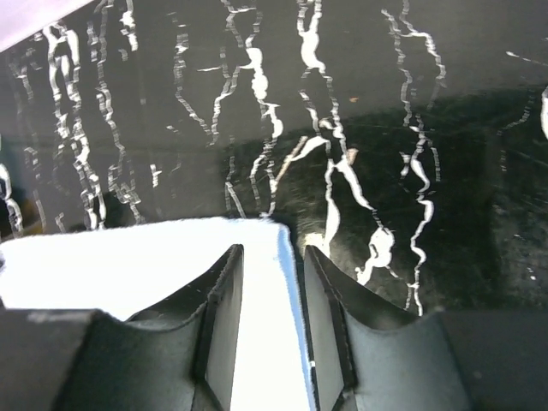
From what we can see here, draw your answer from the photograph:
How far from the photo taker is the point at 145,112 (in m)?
0.233

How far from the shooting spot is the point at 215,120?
207mm

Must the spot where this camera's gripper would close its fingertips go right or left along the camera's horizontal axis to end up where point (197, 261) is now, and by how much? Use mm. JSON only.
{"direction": "left", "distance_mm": 52}

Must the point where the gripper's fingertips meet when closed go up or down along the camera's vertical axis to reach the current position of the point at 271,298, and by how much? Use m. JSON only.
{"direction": "down", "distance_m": 0.034}

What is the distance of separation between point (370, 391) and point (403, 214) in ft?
0.388

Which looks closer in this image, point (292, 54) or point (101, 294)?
point (292, 54)

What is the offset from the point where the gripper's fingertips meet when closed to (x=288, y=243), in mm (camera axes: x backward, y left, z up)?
(-46, -8, -1)

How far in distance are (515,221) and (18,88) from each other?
0.390 m

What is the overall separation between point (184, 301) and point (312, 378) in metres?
0.143

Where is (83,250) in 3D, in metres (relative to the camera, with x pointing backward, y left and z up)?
(-0.281, 0.164, -0.035)

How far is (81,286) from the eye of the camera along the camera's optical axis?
28.6cm

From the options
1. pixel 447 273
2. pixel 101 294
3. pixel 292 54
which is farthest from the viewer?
pixel 101 294

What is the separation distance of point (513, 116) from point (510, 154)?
1.6 centimetres

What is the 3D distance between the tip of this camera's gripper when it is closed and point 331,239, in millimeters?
46

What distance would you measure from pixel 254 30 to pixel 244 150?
0.219 ft

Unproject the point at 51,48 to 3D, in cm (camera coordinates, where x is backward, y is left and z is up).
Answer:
(-27.2, 18.5, 13.2)

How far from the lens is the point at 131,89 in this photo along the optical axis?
0.236 m

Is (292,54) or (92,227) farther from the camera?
(92,227)

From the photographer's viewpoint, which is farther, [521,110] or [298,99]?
[298,99]

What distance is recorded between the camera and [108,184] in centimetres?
26.2

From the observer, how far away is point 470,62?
0.143 m

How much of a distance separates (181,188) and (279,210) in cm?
7.6

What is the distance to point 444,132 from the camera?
5.93 inches

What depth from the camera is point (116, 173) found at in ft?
0.839

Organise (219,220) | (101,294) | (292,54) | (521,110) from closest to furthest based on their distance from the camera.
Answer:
(521,110), (292,54), (219,220), (101,294)

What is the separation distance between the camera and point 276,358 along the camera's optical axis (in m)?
0.206

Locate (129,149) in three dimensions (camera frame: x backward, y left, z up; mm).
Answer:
(-246, 109, 44)
